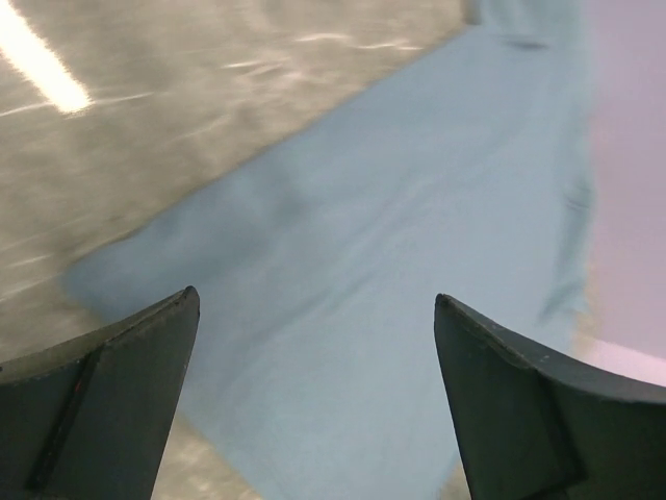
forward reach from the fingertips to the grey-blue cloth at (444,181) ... 22.8 cm.
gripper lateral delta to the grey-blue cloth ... Right 11.4 cm.
